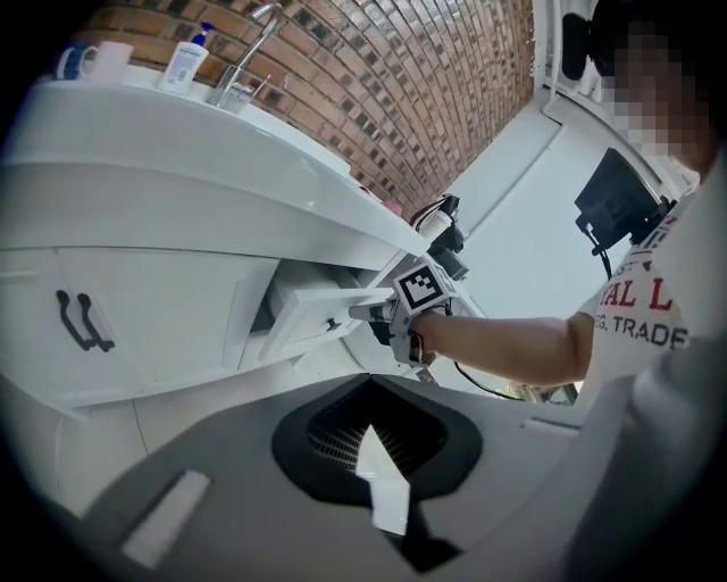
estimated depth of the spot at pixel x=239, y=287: 0.220 meters
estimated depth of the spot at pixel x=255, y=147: 0.095 meters
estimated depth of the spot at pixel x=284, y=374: 0.670 meters
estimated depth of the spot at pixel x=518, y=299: 1.034 meters
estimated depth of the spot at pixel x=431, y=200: 1.350 meters
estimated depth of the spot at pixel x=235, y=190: 0.125 meters
